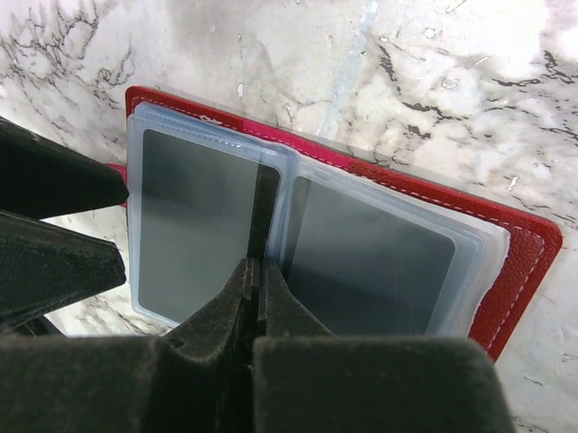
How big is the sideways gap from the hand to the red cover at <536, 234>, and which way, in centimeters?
7.3 right

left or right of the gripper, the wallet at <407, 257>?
right

